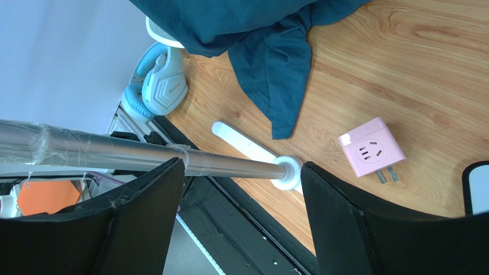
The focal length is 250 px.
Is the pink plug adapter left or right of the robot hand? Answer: Right.
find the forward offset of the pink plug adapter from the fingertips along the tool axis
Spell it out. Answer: Ten centimetres.
